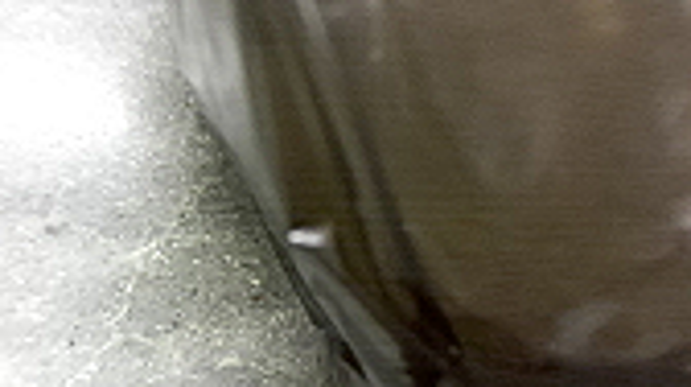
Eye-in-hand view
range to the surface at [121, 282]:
8 inches
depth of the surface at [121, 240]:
8 inches
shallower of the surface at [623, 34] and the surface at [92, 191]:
the surface at [623, 34]
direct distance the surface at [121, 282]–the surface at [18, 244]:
2 inches
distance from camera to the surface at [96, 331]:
8 inches
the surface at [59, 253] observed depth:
8 inches
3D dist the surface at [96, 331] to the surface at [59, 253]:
2 inches
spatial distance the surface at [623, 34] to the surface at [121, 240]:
9 inches
